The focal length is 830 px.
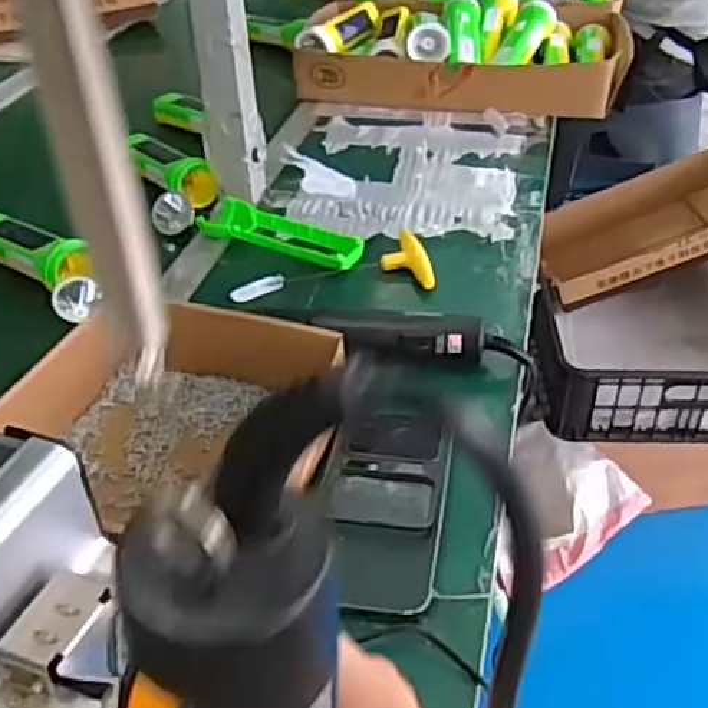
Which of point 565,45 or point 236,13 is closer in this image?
point 236,13

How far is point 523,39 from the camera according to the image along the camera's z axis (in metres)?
1.04

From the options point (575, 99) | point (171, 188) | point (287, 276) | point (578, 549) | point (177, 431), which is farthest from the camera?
point (578, 549)

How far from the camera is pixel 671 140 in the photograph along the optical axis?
178.6 cm

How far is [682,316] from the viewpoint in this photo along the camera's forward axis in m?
1.49

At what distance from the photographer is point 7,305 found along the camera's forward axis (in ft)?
3.80

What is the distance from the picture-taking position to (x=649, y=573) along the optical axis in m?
1.62

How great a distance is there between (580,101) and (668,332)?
0.64m

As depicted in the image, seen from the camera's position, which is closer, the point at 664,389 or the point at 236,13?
the point at 236,13

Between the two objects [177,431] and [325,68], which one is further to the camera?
[325,68]

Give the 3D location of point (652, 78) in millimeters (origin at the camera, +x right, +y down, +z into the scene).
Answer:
(608, -561, 1647)

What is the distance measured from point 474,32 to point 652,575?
3.604 ft

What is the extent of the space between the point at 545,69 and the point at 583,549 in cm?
71.6

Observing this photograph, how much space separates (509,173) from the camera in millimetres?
896

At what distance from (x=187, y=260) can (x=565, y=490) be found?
74.3 cm

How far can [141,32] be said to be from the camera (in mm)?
1507

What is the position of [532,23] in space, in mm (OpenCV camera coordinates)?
(231, -429, 1055)

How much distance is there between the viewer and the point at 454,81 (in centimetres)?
100.3

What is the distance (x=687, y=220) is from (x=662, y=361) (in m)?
0.33

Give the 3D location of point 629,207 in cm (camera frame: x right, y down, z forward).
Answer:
(50.5, -26.8, 149.6)

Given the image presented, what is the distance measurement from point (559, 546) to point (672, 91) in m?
1.00

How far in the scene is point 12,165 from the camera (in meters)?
1.10

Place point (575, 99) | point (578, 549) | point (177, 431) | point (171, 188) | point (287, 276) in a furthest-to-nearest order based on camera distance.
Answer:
1. point (578, 549)
2. point (575, 99)
3. point (171, 188)
4. point (287, 276)
5. point (177, 431)
